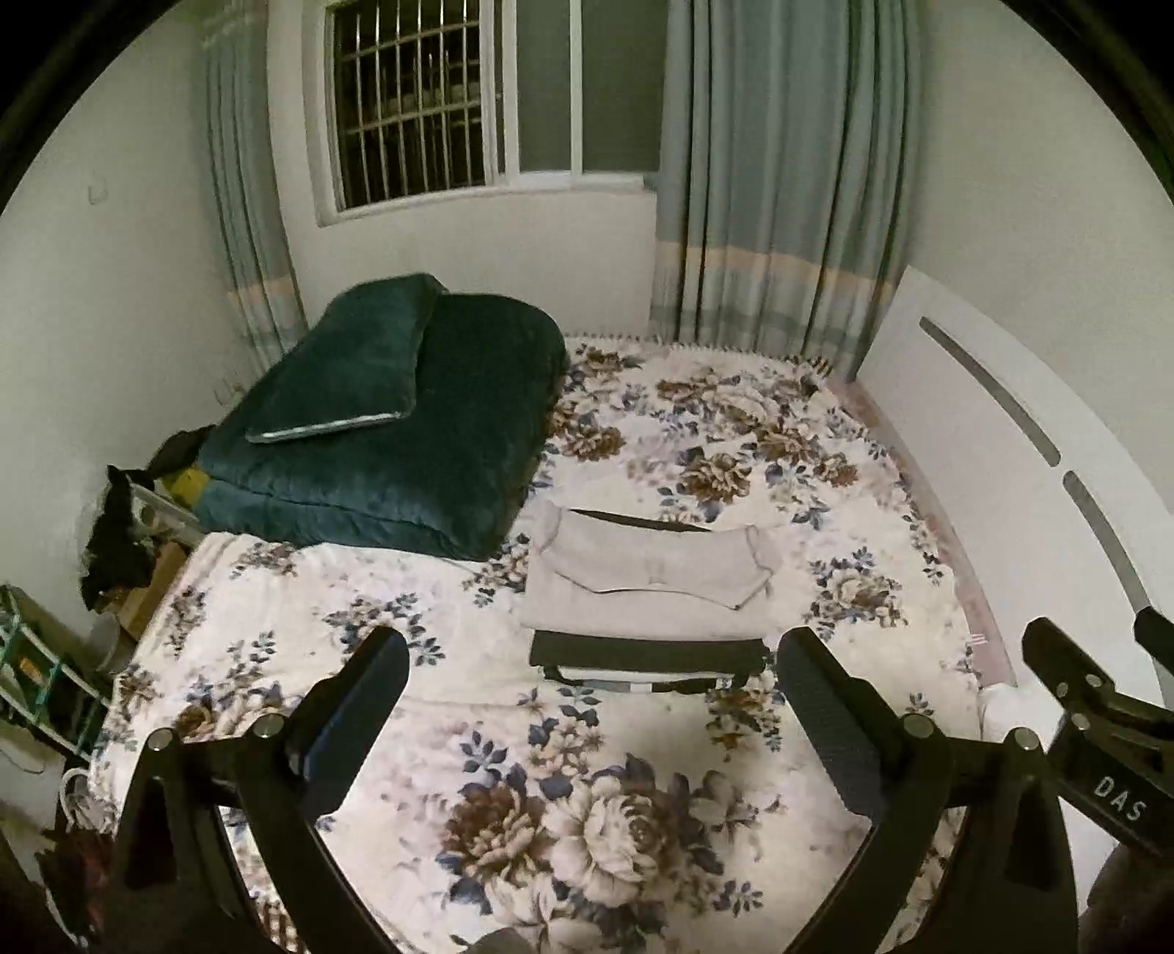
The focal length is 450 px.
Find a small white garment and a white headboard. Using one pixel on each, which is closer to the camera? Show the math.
Small white garment: at (601, 577), depth ≈ 57.8 cm
White headboard: at (952, 392), depth ≈ 88.9 cm
Compare the depths: 57.8 < 88.9
Closer to the camera: small white garment
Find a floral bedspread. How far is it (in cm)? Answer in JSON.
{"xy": [585, 820], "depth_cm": 47.1}
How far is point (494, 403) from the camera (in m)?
0.867
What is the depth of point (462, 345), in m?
0.974
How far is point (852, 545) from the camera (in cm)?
78.0
